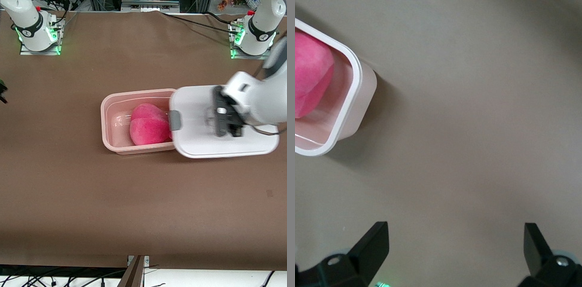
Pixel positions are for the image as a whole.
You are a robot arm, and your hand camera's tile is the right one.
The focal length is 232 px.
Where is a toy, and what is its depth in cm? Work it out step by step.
Position in the image: (301, 71)
Edges: (308, 34), (308, 113)
Apparent size = 113 − 34 = 79 px
Physical size ≈ 16.8 cm
Distance from the camera = focal length × physical size / apparent size = 232 × 16.8 / 79 = 49.3 cm
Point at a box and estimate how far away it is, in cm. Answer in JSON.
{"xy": [356, 84], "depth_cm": 44.3}
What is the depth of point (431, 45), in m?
0.56
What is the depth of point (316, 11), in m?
0.55
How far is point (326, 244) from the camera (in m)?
0.65
